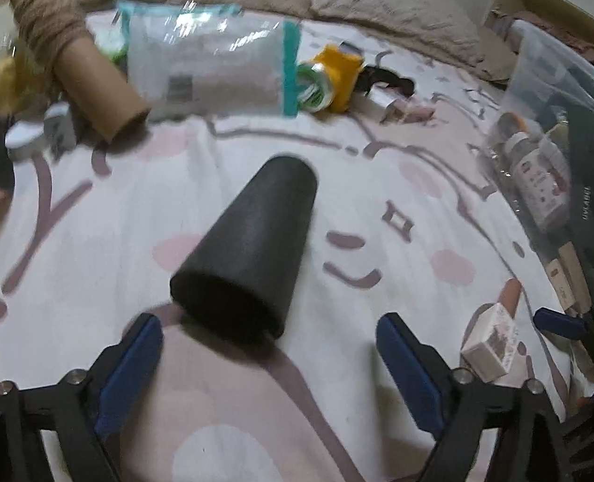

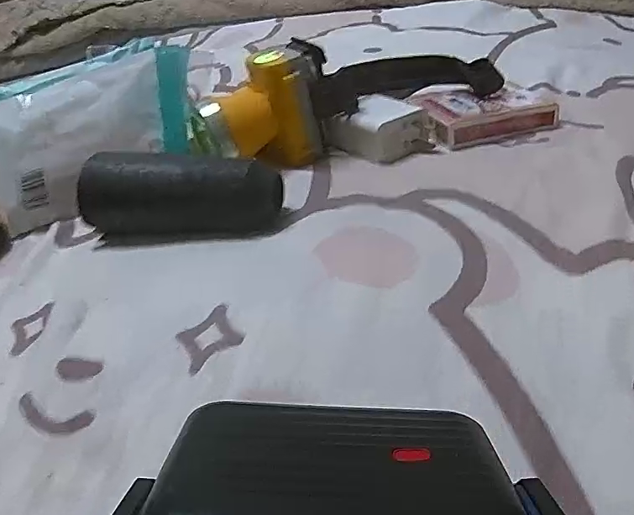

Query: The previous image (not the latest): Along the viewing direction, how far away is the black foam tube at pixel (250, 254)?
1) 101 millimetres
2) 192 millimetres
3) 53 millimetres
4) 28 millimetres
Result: 1
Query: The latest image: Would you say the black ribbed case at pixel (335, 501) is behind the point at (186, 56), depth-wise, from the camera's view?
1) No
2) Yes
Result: 1
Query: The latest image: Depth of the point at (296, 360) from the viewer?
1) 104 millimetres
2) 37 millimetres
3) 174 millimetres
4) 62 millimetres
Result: 3
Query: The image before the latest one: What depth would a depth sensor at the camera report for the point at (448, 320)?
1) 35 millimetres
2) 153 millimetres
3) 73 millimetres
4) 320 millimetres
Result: 2
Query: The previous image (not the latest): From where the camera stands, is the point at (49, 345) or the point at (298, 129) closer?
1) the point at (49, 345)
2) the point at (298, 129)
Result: 1
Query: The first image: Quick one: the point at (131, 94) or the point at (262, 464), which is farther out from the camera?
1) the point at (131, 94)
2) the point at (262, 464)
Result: 1
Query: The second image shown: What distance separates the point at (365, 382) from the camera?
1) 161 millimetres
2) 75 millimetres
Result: 1
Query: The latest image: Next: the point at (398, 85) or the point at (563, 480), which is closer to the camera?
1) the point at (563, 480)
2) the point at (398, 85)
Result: 1
